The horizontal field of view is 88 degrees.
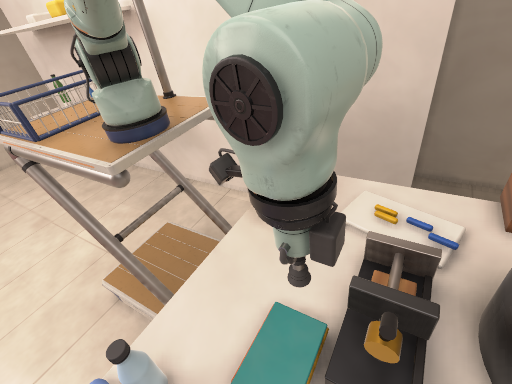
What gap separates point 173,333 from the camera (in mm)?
459

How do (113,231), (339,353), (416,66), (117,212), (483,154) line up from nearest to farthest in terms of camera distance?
(339,353) < (416,66) < (483,154) < (113,231) < (117,212)

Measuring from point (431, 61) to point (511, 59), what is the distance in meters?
0.704

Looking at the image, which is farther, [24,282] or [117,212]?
[117,212]

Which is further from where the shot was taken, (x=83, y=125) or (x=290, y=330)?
(x=83, y=125)

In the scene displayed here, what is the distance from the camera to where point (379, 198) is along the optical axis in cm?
64.0

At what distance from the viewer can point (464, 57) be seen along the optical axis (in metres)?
1.452

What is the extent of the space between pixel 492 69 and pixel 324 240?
1.852m

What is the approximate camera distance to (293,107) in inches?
5.19

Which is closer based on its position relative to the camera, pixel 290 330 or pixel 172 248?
pixel 290 330

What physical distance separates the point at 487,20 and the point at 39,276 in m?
2.925

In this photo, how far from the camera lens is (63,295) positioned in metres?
1.550

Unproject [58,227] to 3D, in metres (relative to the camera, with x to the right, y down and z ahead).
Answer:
(-1.561, 0.281, 2.102)

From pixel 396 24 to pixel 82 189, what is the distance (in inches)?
108.15

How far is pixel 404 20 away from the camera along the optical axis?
1.029 m

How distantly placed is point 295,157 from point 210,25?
159.9 centimetres

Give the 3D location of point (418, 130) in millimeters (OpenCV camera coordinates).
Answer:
(748, -283, 1225)

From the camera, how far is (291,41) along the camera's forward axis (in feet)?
0.385

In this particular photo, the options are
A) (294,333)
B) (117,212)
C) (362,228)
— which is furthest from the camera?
(117,212)

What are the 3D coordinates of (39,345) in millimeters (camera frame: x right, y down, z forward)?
(-1074, 762, 1320)

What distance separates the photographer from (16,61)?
10.308ft

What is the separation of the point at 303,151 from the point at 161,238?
160.8 cm

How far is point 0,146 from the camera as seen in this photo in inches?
124.84
